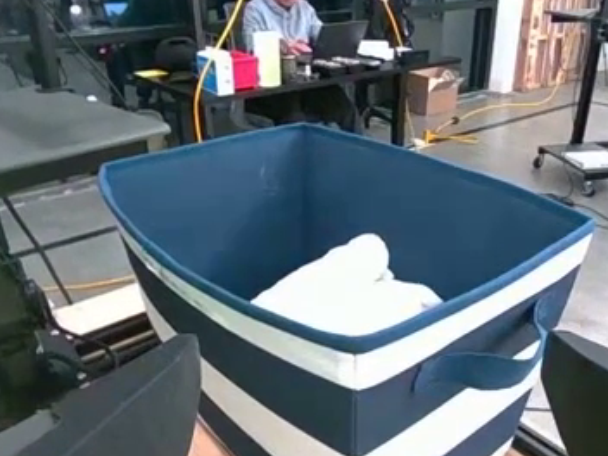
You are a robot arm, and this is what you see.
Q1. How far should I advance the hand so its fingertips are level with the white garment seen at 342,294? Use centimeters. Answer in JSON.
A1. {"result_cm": 39.2}

